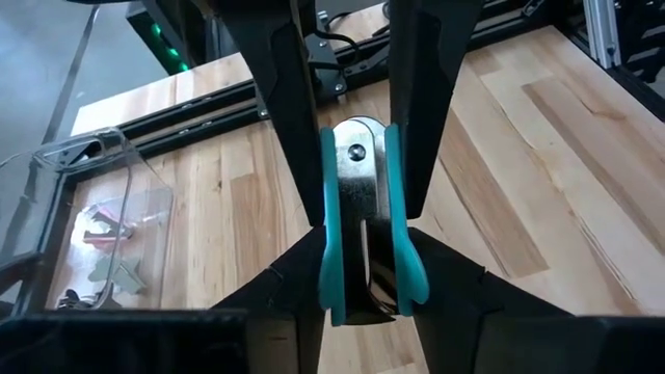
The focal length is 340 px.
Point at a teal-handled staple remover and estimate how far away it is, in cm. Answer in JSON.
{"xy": [372, 275], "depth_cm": 9.2}
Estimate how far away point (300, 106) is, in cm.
8.4
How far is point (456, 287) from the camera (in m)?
0.068
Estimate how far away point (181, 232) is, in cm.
41.4
